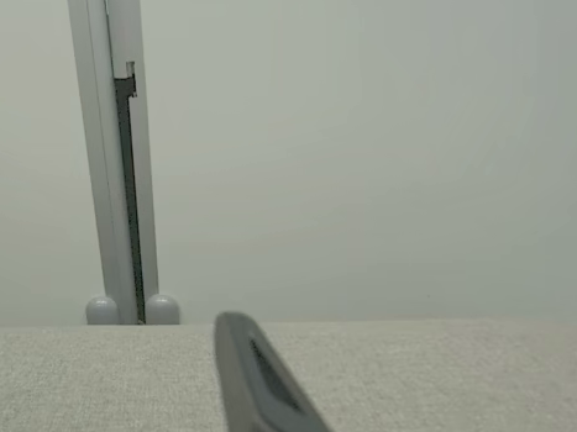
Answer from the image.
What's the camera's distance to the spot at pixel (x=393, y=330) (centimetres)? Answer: Roughly 40.9 centimetres from the viewpoint.
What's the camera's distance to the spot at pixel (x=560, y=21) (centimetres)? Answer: Roughly 62.1 centimetres from the viewpoint.
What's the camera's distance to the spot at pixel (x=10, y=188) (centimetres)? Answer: Roughly 61.4 centimetres from the viewpoint.
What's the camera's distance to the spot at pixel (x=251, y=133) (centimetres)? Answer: Roughly 62.7 centimetres from the viewpoint.
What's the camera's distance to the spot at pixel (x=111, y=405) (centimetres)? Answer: Roughly 29.7 centimetres from the viewpoint.
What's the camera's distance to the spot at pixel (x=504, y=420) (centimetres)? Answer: Roughly 31.3 centimetres from the viewpoint.
